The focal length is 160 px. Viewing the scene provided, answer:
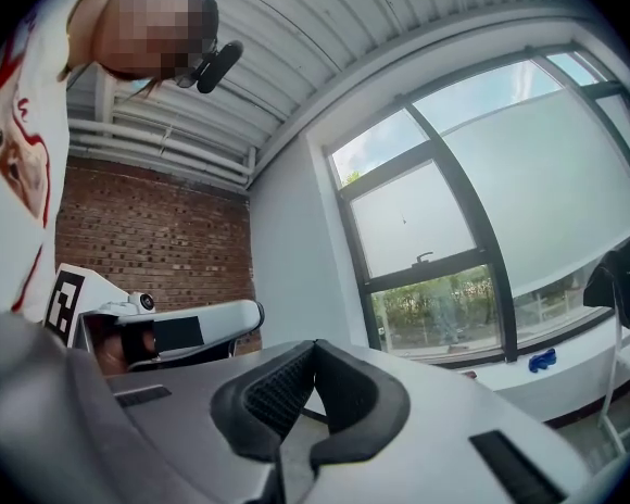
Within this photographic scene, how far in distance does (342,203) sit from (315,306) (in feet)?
3.043

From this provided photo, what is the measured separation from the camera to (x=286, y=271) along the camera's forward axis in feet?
4.765

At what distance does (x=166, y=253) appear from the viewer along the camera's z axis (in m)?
1.233

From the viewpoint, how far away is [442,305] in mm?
913

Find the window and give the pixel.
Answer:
(450, 255)

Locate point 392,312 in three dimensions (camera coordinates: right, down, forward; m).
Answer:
(0.600, 0.465, 1.147)

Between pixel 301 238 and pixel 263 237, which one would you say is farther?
pixel 263 237

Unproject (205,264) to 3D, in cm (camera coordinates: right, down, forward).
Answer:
(-110.8, 12.1, 149.3)

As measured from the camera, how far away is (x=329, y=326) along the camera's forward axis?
1.074 metres

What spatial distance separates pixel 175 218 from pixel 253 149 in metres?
1.277

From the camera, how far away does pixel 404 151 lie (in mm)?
1169

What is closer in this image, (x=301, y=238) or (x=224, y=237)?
(x=301, y=238)

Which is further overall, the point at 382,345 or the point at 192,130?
the point at 192,130

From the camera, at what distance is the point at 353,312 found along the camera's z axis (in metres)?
1.073

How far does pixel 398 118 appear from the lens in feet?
3.969

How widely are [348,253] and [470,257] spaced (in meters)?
0.865

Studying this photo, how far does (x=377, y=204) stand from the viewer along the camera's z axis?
1.298 m

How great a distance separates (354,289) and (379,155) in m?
1.214
